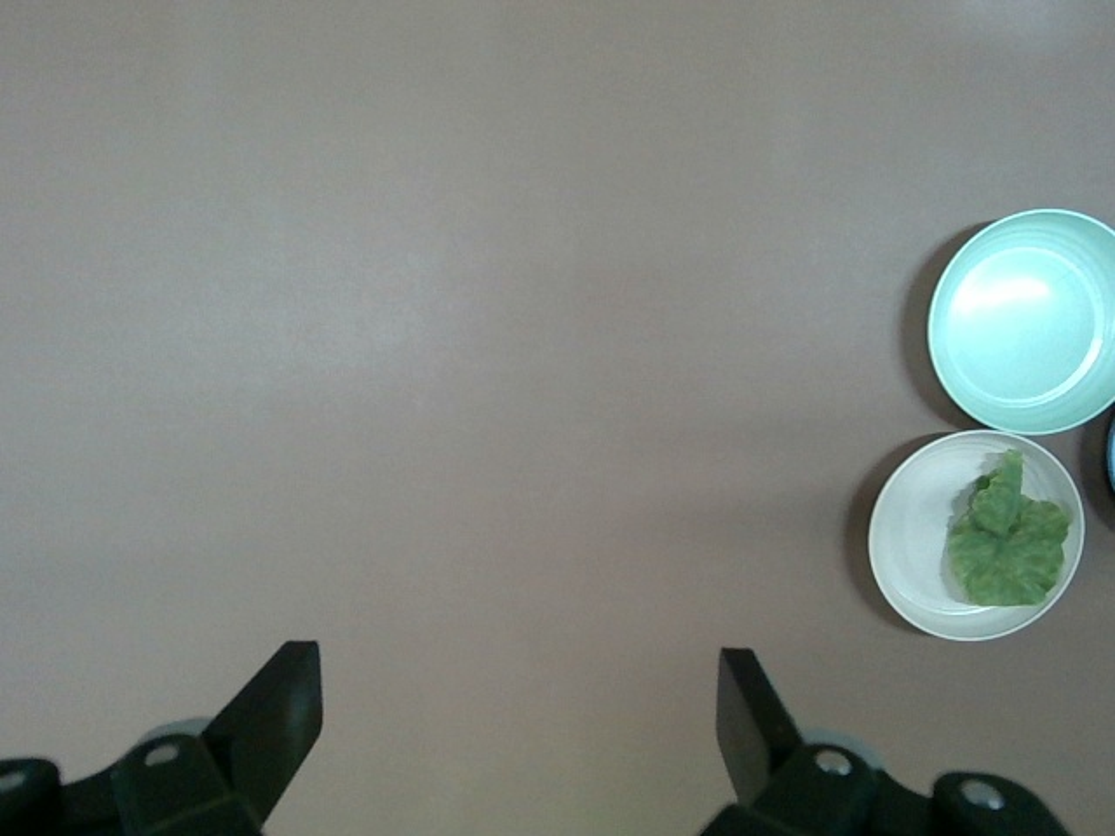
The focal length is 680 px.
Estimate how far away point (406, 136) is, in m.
0.59
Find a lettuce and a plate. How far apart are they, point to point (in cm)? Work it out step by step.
Lettuce: pixel (1007, 539), depth ≈ 62.4 cm
Plate: pixel (1023, 300), depth ≈ 60.8 cm
Offset across the image ≈ 22.0 cm
Depth offset = 62.4 − 60.8 = 1.6 cm
Distance = √(offset across the image² + depth offset²) = √(22.0² + 1.6²) = 22.1 cm
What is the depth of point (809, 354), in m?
0.62
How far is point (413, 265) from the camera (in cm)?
60.7
